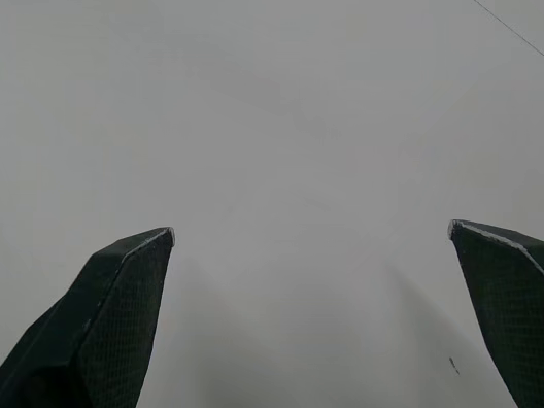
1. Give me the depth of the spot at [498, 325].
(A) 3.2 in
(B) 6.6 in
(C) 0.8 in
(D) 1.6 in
A
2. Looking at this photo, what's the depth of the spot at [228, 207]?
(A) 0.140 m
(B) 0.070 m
A
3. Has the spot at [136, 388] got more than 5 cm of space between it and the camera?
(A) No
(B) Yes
B
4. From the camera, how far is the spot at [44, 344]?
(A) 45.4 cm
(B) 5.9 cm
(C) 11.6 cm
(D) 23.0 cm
B
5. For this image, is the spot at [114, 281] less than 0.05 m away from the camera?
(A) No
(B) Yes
A
